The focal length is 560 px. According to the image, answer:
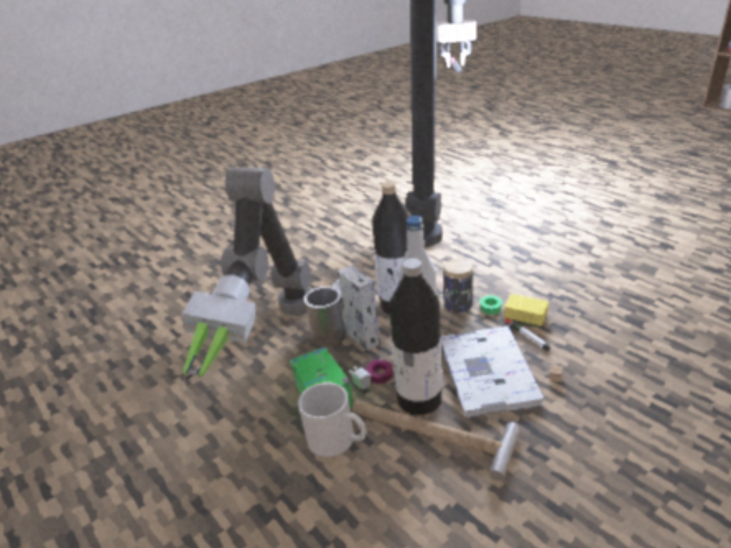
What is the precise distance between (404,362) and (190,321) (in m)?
0.384

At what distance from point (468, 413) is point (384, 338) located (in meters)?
0.294

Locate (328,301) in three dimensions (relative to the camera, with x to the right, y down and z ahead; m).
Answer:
(-0.081, 0.065, 1.256)

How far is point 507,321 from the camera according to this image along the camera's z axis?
123.3 centimetres

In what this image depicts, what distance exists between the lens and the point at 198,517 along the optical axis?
902mm

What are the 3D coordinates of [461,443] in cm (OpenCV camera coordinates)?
(16.9, 29.8, 95.0)

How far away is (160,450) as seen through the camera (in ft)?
3.391

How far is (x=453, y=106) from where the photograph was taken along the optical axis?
8.660ft

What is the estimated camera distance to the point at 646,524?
31.38 inches

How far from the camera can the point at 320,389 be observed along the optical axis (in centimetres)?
99.8

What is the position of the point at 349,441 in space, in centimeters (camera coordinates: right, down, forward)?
(-2.7, 30.2, 98.7)

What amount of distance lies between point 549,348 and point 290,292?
60.2 cm

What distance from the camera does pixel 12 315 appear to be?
57.78 inches

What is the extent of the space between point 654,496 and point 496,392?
319 mm

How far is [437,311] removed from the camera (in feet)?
3.044

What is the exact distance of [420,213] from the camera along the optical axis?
151.9cm
